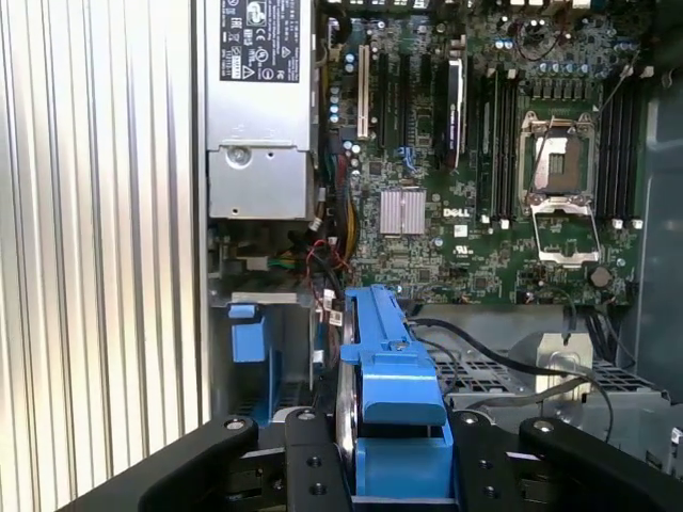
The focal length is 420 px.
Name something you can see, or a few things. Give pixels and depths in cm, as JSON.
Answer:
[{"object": "blue rail", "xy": [395, 373], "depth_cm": 10.3}, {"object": "green main board", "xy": [480, 192], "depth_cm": 42.7}]

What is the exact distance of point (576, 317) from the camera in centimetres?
46.0

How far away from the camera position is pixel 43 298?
1.496 ft

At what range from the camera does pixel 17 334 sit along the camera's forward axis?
45.9cm

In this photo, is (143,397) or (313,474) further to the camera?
(143,397)

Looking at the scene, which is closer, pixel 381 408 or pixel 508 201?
pixel 381 408

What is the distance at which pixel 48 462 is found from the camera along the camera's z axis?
46.2 cm

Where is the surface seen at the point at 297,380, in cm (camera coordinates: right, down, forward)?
(-4.6, 12.5, 44.5)

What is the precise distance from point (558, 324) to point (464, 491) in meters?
0.439

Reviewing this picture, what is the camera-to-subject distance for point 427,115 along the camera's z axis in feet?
1.393

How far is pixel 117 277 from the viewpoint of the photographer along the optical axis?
1.485 feet

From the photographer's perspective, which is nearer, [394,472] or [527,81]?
[394,472]

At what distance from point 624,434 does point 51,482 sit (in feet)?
1.918

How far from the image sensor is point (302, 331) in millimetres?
441

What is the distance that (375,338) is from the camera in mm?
128

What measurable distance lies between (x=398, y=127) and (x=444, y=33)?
0.337 ft

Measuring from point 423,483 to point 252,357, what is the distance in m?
0.216

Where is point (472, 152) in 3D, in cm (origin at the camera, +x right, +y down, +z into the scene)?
(13.3, -11.2, 42.7)
